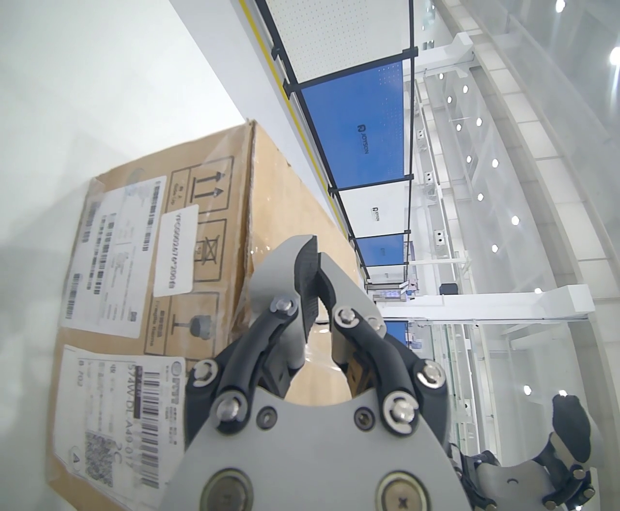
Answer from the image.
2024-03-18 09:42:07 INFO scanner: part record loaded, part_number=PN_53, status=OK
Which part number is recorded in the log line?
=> The recorded part number is PN_53.
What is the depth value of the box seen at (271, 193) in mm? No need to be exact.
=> 145 millimeters
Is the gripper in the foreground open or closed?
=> Closed, or very nearly so.
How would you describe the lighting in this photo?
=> Bright, with many overhead lights.
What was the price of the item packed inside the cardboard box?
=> The photo cannot show that.
